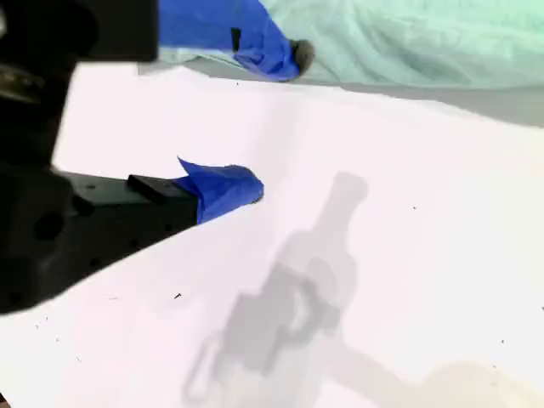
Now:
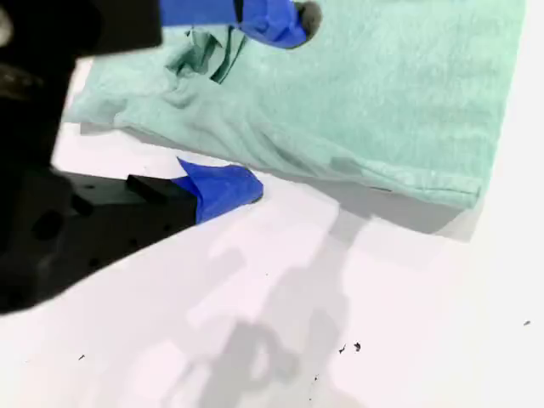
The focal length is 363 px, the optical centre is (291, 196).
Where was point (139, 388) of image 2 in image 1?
[234, 368]
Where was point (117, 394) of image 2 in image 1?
[206, 371]
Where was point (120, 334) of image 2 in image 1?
[207, 302]
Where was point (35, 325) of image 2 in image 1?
[108, 286]
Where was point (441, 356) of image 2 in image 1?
out of view
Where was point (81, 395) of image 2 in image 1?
[161, 367]
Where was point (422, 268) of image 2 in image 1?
out of view
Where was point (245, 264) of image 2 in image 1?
[376, 228]
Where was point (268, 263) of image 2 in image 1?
[413, 227]
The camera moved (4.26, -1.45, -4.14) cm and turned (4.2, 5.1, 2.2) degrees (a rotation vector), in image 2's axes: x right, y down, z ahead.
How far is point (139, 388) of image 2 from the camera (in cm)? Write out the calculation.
Match in image 1: (234, 368)
Lens distortion: too large to triangulate
Depth ≈ 19.3 cm
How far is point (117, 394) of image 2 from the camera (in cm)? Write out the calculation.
Match in image 1: (206, 371)
Lens distortion: too large to triangulate
Depth ≈ 20.0 cm
